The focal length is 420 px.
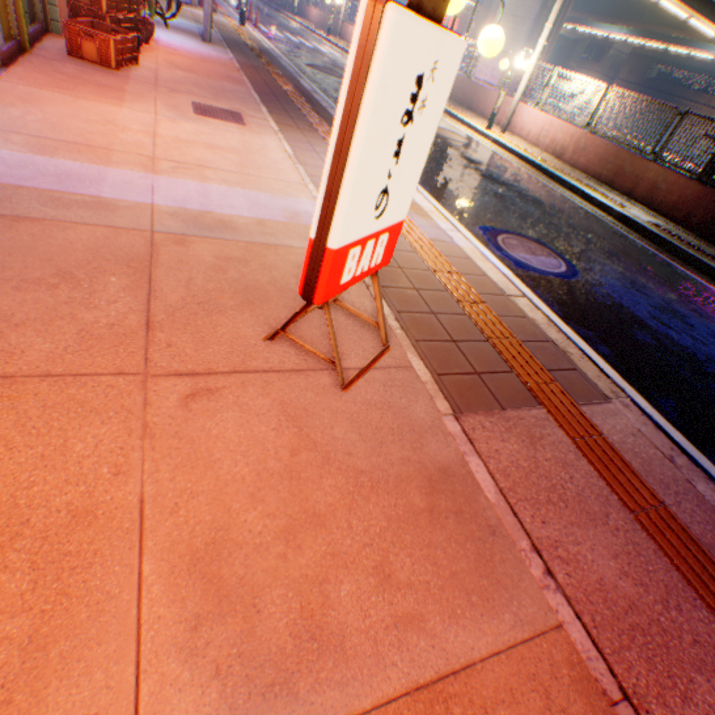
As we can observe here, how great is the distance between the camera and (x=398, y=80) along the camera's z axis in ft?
5.10

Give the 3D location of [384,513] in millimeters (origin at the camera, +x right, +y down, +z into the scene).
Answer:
(125, 682, 1840)

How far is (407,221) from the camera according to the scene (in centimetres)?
475

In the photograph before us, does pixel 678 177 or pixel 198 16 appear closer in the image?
pixel 678 177

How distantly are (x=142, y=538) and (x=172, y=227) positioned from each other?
7.95ft

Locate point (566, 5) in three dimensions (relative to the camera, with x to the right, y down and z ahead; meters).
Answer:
(8.09, -13.56, 15.44)

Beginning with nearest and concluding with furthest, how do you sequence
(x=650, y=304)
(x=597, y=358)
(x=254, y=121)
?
(x=597, y=358) → (x=650, y=304) → (x=254, y=121)

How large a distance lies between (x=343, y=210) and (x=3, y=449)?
1.58m

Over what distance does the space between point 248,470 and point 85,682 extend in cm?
79

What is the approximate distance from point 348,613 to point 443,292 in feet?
8.88

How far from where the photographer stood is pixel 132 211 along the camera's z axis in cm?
324

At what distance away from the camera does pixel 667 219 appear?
398 inches

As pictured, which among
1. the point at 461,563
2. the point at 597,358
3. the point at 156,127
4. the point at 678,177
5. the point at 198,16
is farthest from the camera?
the point at 198,16

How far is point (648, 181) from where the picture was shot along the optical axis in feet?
34.5

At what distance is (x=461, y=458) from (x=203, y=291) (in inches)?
73.8

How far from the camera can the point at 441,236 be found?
15.5 ft

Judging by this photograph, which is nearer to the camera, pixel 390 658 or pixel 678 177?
pixel 390 658

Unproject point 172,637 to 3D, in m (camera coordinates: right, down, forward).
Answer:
(-0.56, 0.86, 1.34)

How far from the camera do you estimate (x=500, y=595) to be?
5.55 feet

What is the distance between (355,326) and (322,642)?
1.86 m

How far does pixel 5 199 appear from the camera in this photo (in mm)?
2904

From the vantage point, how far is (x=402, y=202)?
224cm

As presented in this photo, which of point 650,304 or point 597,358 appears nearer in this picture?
point 597,358
